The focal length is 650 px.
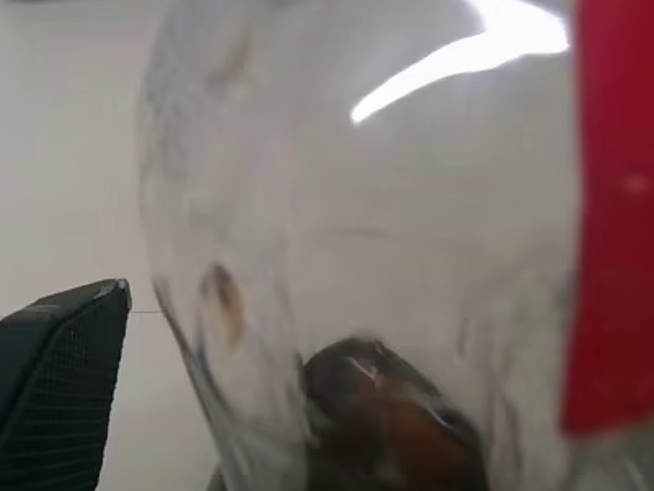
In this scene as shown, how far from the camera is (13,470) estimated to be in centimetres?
6.1

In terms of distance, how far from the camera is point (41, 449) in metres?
0.066

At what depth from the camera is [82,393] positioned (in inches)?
3.08

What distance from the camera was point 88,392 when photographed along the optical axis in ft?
0.263
